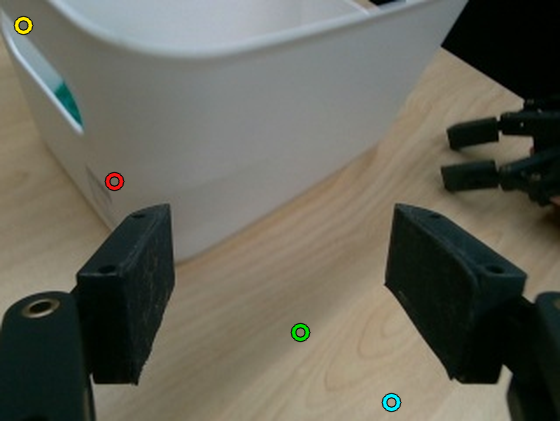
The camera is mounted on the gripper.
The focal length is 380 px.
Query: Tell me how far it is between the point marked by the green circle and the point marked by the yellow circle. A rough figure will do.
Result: 21cm.
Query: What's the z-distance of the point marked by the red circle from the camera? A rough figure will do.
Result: 16cm.
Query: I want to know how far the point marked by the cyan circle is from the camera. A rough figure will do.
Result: 22cm.
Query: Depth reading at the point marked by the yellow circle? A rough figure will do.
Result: 15cm.
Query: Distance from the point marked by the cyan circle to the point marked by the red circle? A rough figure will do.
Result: 19cm.
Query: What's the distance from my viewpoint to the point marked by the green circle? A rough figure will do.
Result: 23cm.
